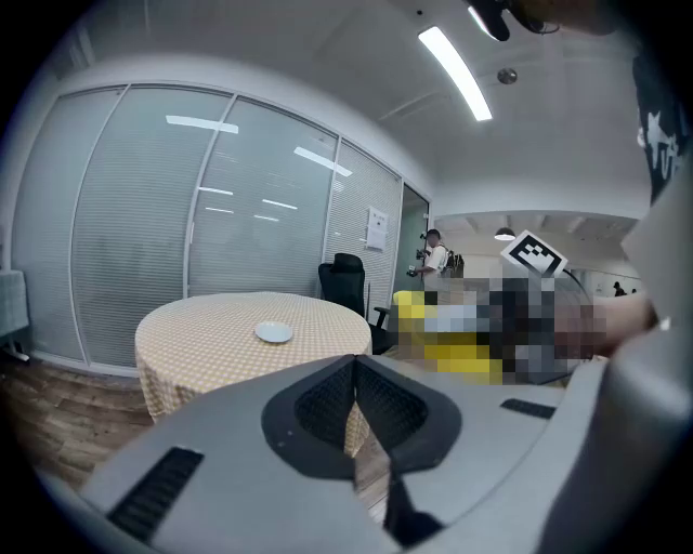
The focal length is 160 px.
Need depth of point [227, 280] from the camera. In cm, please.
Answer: 103.0 centimetres.
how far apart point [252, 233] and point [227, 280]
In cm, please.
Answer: 39.5 centimetres.
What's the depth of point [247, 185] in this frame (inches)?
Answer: 39.8 inches.
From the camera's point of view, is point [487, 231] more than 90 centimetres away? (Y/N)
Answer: Y.
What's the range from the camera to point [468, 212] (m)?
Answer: 2.221 metres.
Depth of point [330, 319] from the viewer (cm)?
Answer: 74.2 centimetres.
